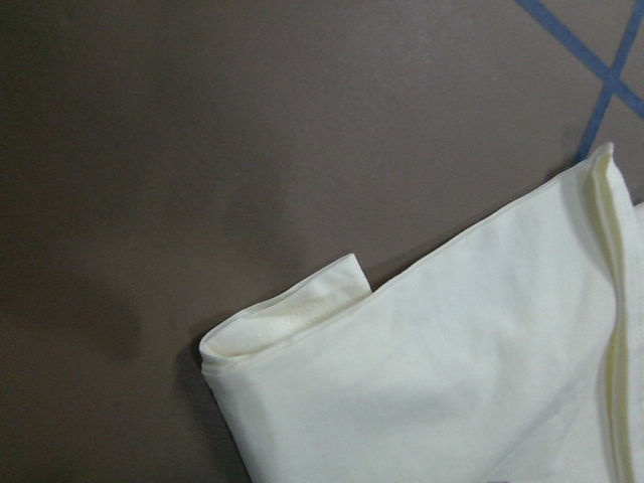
**Estimate the true distance between the point at (542, 439) and the point at (324, 100).
[A] 1.1 inches
[B] 2.3 inches
[C] 4.7 inches
[D] 9.5 inches**
D

**Estimate, in the real 3D scene, the distance from the point at (77, 271) to the point at (459, 260).
[A] 10.7 inches
[B] 4.5 inches
[C] 2.9 inches
[D] 6.9 inches**
D

**Would you say the point at (324, 100) sits under 5 inches away from the camera?
[A] Yes
[B] No**
B

